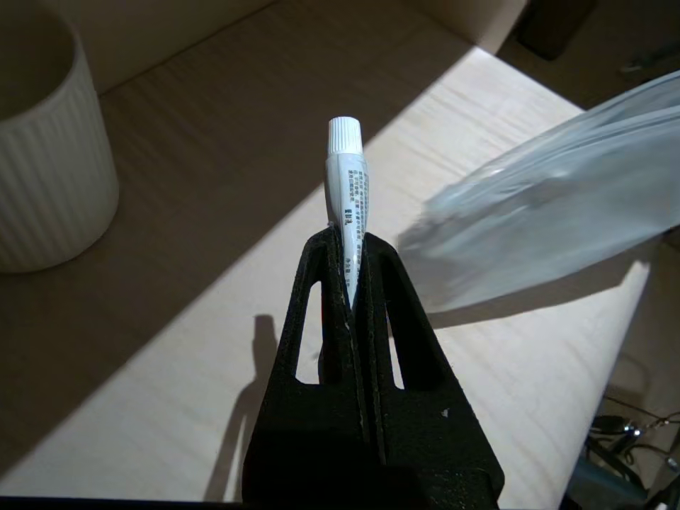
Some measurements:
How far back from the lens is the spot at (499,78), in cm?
Roughly 40.0 cm.
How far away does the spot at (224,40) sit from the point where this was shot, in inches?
13.7 in, roughly.
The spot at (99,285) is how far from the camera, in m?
Somewhere near 0.228 m.
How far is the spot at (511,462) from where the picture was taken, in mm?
Roughly 233 mm from the viewpoint.
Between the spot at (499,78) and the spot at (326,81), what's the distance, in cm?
~15.3 cm
